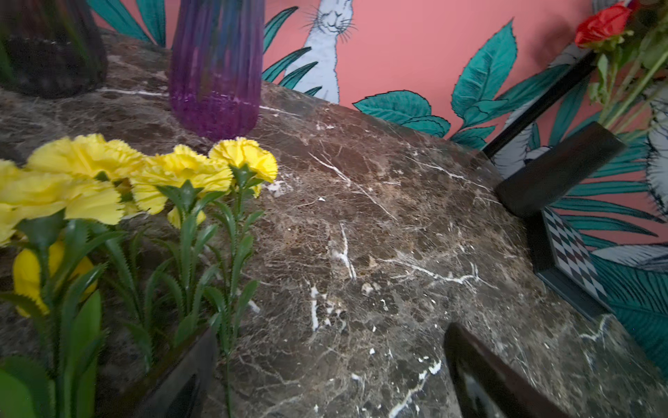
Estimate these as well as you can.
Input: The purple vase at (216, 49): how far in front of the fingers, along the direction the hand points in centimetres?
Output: Approximately 21.3 centimetres.
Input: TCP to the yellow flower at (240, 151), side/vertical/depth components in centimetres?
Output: 8.8 centimetres left, 2.5 centimetres up, 16.9 centimetres forward.
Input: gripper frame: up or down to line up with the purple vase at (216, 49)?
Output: Up.
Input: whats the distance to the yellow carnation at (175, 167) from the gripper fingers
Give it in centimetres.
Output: Approximately 17.1 centimetres.
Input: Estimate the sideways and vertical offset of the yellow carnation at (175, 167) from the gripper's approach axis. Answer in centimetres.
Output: 12.2 centimetres left, 2.7 centimetres up.
